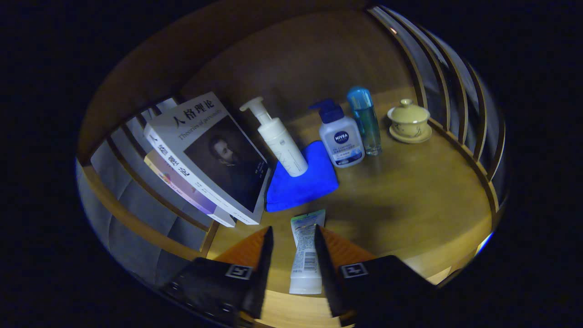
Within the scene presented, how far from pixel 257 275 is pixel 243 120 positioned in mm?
359

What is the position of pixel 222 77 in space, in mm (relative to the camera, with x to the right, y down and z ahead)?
(-171, -250, 254)

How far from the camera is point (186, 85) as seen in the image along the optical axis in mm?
262

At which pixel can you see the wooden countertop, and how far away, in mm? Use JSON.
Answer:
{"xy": [410, 196], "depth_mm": 163}

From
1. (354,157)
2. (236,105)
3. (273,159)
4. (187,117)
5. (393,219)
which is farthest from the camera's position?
(273,159)

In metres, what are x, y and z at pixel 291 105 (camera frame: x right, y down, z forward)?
(-0.006, -0.162, 0.297)

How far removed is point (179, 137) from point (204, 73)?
0.813 ft

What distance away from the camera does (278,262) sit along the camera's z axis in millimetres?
182

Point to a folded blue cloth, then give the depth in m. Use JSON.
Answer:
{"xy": [303, 182], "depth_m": 0.259}

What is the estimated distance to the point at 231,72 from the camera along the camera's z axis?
244 mm

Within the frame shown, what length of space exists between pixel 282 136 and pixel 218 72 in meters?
0.26

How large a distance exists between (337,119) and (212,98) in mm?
247

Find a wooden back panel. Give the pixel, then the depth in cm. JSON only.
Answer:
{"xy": [296, 59], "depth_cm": 21.6}

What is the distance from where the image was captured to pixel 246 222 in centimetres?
25.8

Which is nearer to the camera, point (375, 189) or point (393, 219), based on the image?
point (393, 219)

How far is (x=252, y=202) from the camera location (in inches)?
10.20

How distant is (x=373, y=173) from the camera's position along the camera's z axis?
0.23 m

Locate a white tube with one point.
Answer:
(306, 255)

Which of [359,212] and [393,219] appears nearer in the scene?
[393,219]

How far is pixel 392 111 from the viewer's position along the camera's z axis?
0.23 metres

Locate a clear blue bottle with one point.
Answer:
(364, 120)

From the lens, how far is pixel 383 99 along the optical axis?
0.24 m

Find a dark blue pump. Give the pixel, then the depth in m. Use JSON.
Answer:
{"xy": [340, 136], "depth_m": 0.218}
